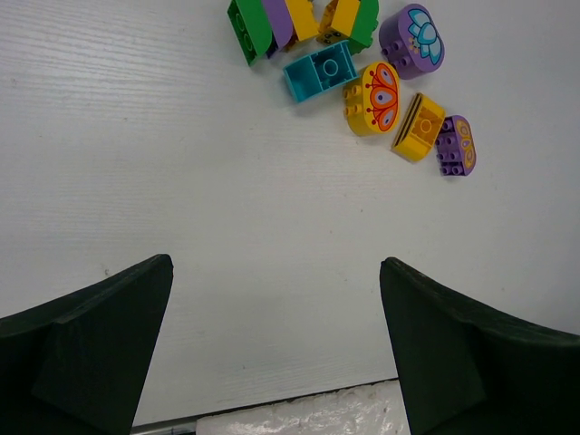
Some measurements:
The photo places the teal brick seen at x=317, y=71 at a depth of 11.5 inches.
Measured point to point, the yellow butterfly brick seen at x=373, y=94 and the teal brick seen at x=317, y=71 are 2.2 inches apart.
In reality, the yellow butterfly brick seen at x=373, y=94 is 1.9 inches wide.
